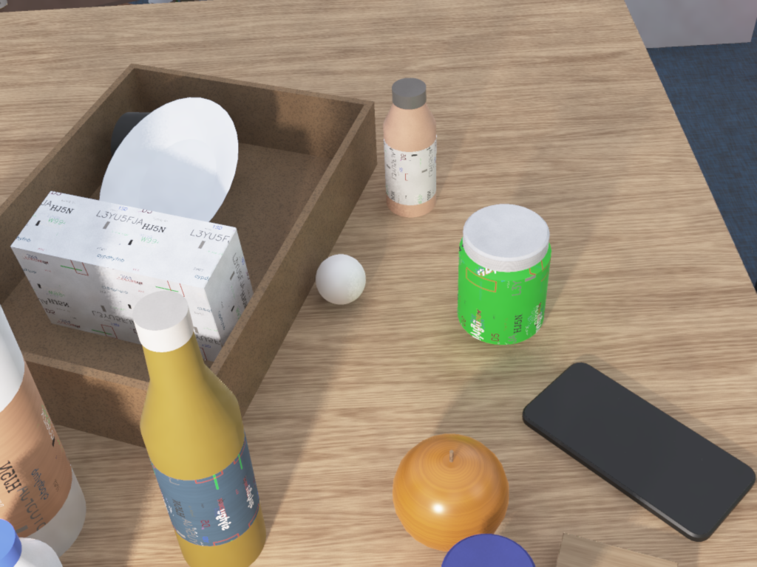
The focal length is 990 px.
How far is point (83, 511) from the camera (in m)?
0.708
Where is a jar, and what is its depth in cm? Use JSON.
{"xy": [503, 274], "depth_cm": 75.6}
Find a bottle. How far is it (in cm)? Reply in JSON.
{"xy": [197, 441], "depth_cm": 57.5}
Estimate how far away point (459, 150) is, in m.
1.003
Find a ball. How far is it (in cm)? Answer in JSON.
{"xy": [340, 279], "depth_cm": 82.5}
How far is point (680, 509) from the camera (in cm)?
68.9
